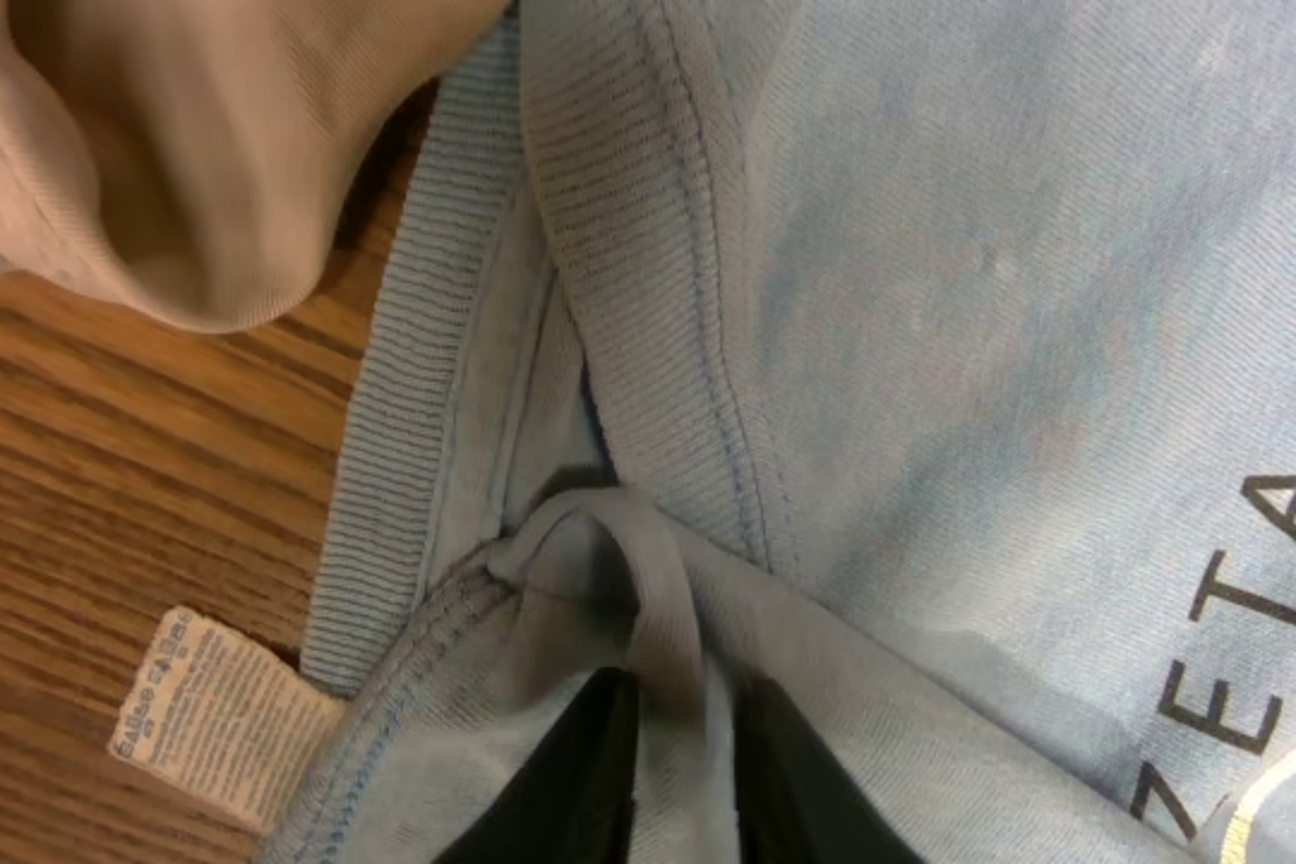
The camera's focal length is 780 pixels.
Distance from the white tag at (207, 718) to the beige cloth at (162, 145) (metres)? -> Approx. 0.079 metres.
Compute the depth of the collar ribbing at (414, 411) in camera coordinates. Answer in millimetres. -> Approx. 102 millimetres.
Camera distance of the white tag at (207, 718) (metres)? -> Approx. 0.112 metres.
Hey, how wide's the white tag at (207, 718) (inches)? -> Approx. 1.1 inches.
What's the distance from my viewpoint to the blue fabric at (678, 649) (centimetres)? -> Approx. 9.5 centimetres.
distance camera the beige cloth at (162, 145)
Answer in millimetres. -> Approx. 83 millimetres.
